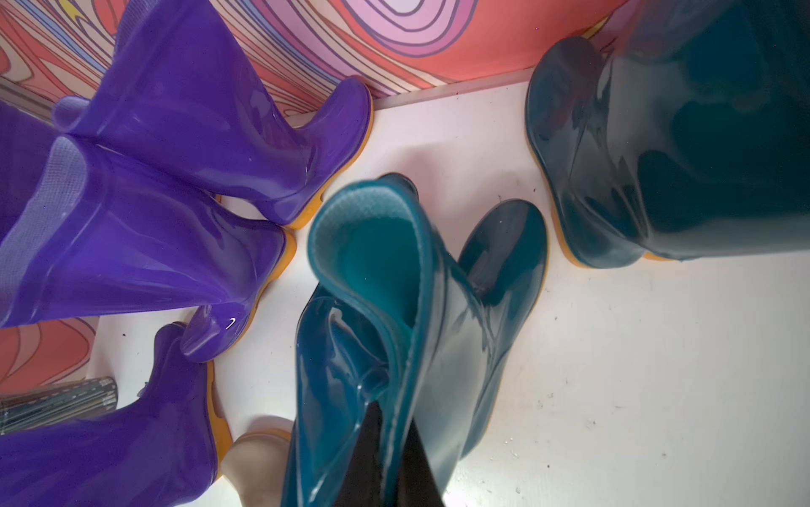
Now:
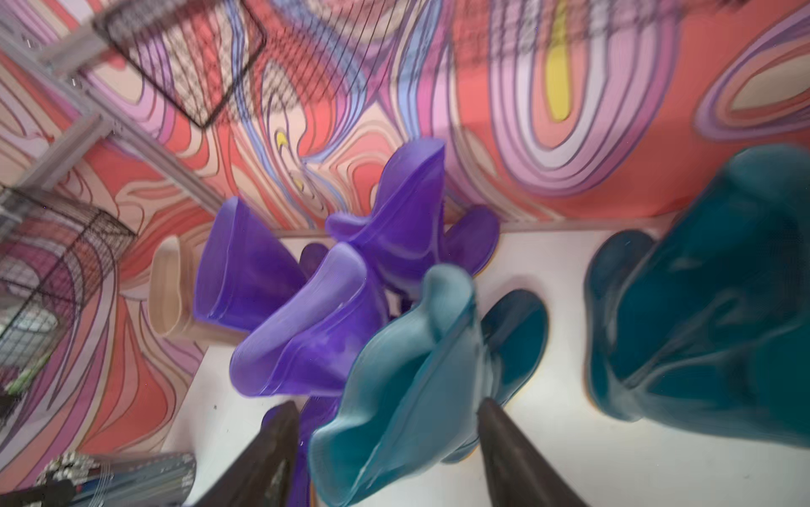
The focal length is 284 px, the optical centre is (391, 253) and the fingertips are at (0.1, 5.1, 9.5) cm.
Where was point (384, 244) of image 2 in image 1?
[147, 129]
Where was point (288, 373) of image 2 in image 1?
[46, 296]
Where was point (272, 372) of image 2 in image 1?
[15, 297]
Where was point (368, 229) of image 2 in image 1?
[92, 111]
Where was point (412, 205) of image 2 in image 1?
[171, 69]
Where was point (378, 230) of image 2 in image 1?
[115, 111]
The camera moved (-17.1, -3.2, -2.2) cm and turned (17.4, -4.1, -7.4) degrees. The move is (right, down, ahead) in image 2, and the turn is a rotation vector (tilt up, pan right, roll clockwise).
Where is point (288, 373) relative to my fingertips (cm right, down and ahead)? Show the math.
Match in image 1: (46, 296)
Lens distortion: small
With the camera's turn undone = (46, 296) rotated by (-17.4, 4.1, 7.4) degrees = (64, 338)
Disparity in x = 64 - 288 = -224 px
Pixels from centre = 64 - 391 = -327 px
Depth = (focal length × move right - pixels from centre × move ahead) / disparity = (284 × (-17.1) - (-327) × (-2.2)) / (-224) = (-4856.4 - 719.4) / (-224) = -5575.8 / (-224) = 24.9 cm
Right of the camera ≈ -9.0 cm
Down from the camera ≈ 9.8 cm
Offset = (right, down, depth) - fingertips = (-9.0, 9.8, 24.9) - (0.1, 5.1, 9.5) = (-9.1, 4.7, 15.4) cm
Is that point where the fingertips would close? no
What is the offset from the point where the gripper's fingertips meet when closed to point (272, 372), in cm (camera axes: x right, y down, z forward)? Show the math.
Match in image 1: (15, 297)
Lens distortion: small
With the camera's turn undone = (15, 297) rotated by (-17.4, 4.1, 7.4) degrees = (36, 335)
Disparity in x = 36 - 272 = -236 px
Pixels from centre = 36 - 391 = -355 px
Depth = (focal length × move right - pixels from centre × move ahead) / disparity = (284 × (-17.1) - (-355) × (-2.2)) / (-236) = (-4856.4 - 781) / (-236) = -5637.4 / (-236) = 23.9 cm
Right of the camera ≈ -10.0 cm
Down from the camera ≈ 9.3 cm
Offset = (right, down, depth) - fingertips = (-10.0, 9.3, 23.9) - (0.1, 5.1, 9.5) = (-10.1, 4.2, 14.4) cm
Is that point where the fingertips would close? no
